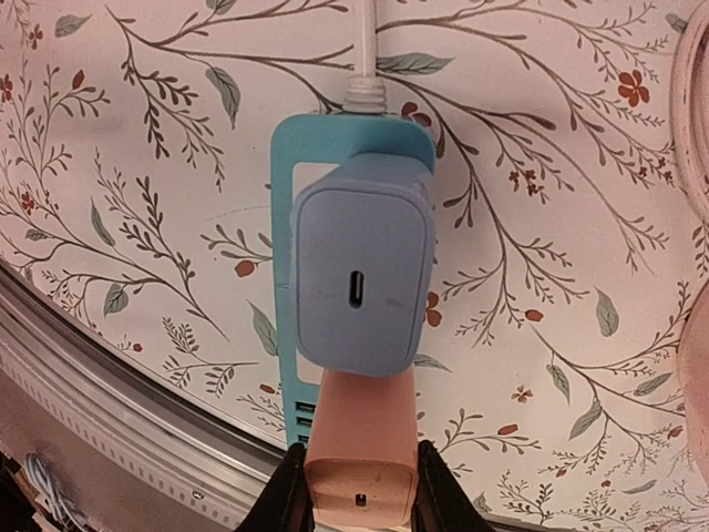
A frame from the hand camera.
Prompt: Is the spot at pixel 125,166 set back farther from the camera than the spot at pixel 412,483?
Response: yes

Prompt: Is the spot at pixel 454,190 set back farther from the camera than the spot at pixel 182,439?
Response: no

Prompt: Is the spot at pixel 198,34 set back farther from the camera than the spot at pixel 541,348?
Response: no

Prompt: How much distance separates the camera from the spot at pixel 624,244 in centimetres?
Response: 12.6

